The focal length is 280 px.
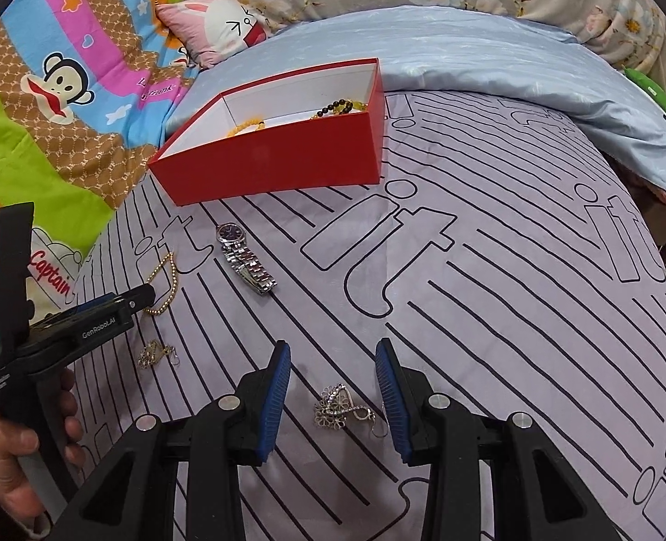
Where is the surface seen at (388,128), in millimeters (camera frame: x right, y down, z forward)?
(60, -154, 277)

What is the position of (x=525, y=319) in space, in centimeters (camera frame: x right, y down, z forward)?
(11.2, 2.8, 13.6)

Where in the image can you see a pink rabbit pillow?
(221,28)

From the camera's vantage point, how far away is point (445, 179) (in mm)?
212

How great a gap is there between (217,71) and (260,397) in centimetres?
84.3

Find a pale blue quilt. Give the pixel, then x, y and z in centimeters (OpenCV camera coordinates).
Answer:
(469, 58), at (22.2, -34.9, 32.7)

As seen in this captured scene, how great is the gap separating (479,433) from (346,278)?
129mm

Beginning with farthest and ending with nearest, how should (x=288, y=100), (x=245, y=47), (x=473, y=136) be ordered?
(x=245, y=47), (x=288, y=100), (x=473, y=136)

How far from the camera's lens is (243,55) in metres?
0.66

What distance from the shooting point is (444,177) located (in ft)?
0.70

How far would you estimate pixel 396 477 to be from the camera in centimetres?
11.0

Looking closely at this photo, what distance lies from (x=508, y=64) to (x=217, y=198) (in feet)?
1.58

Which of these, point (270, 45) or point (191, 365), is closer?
point (191, 365)

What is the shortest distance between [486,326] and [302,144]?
0.587 ft

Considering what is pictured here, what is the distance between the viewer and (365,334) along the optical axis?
0.519ft

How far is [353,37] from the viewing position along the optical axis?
1.678 ft

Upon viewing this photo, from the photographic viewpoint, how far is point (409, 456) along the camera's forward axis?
62mm

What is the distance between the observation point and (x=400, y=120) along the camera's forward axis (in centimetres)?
28.2

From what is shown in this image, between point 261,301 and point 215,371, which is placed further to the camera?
point 261,301

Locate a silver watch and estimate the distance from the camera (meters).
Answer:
[246, 259], 0.206 meters
